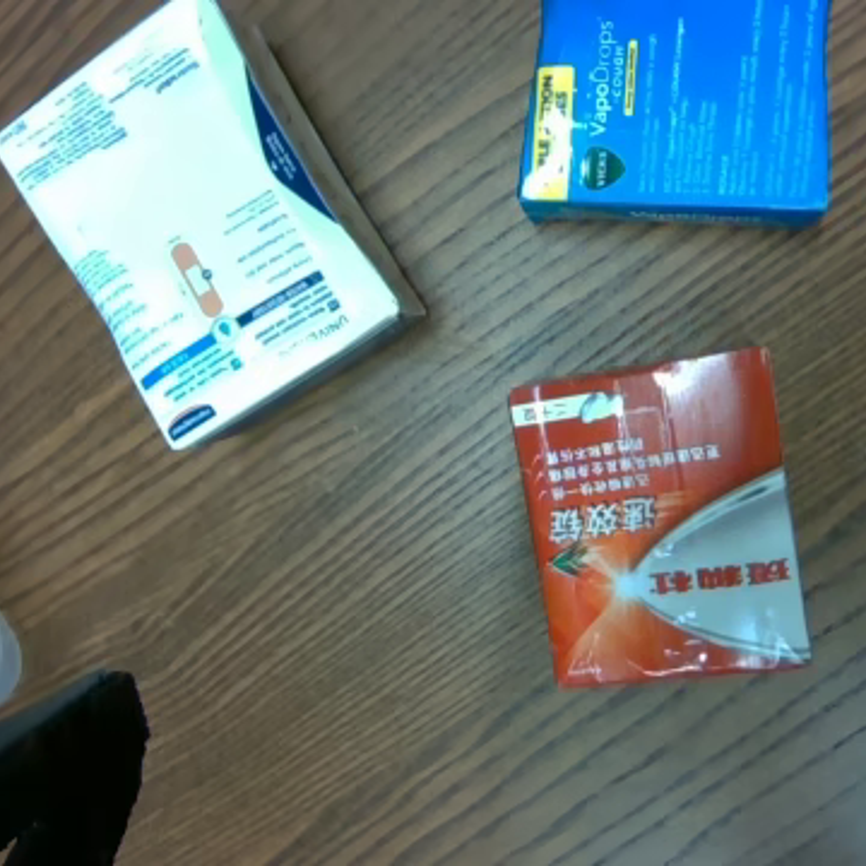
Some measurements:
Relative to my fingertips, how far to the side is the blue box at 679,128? 1.8 inches to the right
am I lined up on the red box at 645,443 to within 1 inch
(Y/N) N
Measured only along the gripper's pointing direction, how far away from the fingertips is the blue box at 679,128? 5.8 inches
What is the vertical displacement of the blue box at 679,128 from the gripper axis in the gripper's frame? 2.3 inches up
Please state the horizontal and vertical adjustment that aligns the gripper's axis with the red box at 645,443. 1.5 inches to the right, 0.8 inches down
